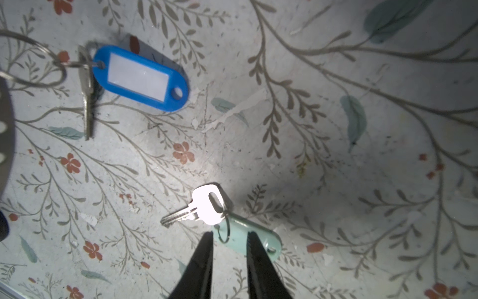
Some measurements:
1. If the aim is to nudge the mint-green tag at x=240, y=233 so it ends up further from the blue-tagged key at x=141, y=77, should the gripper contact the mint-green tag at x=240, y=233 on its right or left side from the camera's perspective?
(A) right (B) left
B
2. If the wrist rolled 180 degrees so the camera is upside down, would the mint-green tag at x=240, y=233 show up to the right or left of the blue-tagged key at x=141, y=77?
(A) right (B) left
B
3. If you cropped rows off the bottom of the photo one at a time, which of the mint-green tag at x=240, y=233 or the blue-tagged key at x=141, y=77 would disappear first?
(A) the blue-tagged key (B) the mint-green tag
B
